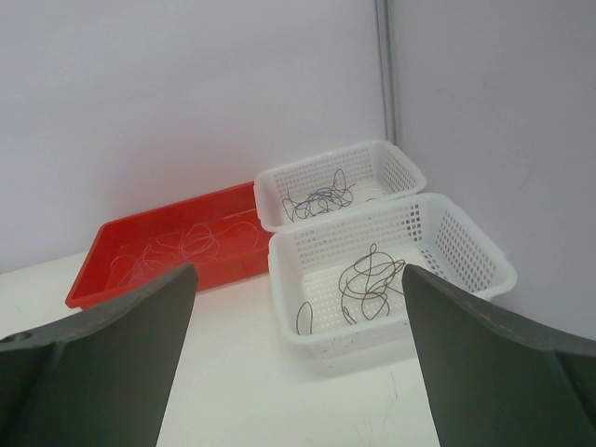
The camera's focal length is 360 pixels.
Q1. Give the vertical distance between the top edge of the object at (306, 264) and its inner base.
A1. 102 millimeters.

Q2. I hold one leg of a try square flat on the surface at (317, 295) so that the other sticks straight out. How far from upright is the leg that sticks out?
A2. 1 degree.

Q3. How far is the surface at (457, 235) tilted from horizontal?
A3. 78 degrees.

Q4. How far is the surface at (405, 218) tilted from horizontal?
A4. 79 degrees.

